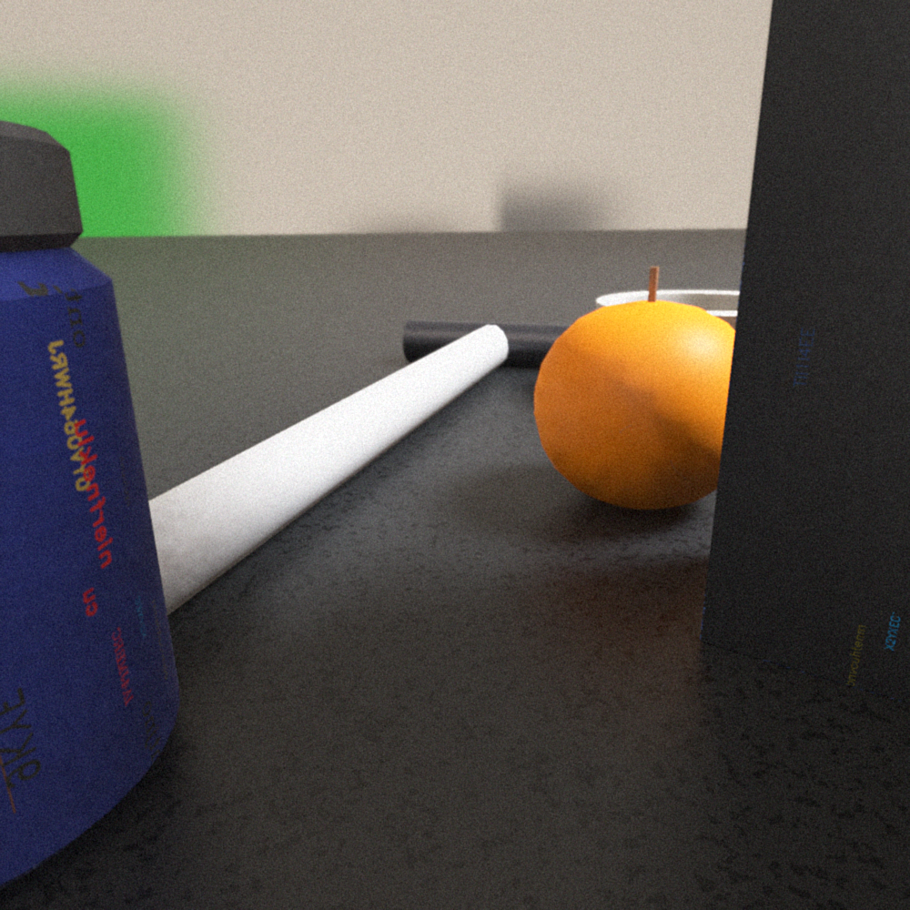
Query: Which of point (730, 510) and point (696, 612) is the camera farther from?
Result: point (696, 612)
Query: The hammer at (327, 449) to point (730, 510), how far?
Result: 4.9 inches
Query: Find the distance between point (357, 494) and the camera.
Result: 9.3 inches
